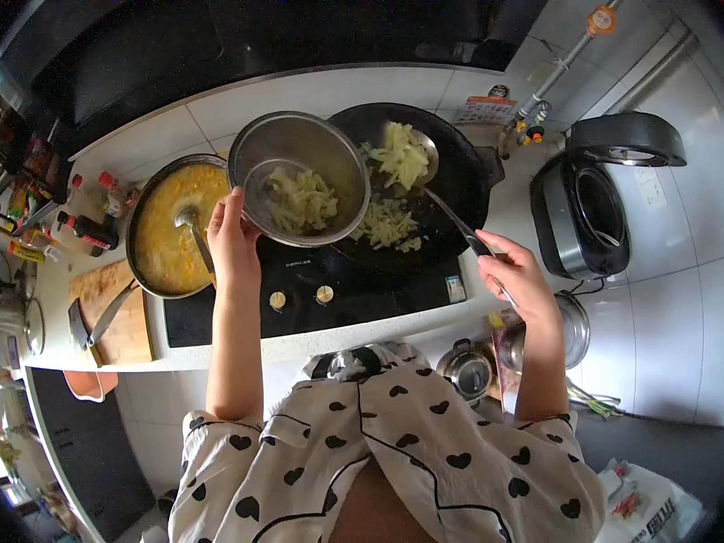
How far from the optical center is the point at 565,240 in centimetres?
53.6

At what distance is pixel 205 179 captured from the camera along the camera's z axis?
498mm

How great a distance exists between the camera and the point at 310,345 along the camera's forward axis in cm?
60.1

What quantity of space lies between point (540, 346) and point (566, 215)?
42.6cm

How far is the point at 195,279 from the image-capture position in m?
0.473

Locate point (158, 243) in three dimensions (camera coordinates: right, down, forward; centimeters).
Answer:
(-42.4, -5.7, 46.4)

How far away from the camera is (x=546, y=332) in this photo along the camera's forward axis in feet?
0.882

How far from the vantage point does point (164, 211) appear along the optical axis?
1.561 feet

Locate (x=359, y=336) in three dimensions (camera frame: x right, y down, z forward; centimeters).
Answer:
(-0.5, 14.8, 62.3)

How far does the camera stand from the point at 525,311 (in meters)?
0.286

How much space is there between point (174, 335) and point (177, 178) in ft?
1.206

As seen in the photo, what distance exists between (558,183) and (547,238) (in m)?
0.156

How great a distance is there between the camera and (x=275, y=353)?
23.56 inches

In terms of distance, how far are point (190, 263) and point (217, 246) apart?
0.840 ft

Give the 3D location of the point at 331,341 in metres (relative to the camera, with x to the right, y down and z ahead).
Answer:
(-0.067, 0.158, 0.609)

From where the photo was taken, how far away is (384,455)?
0.661ft
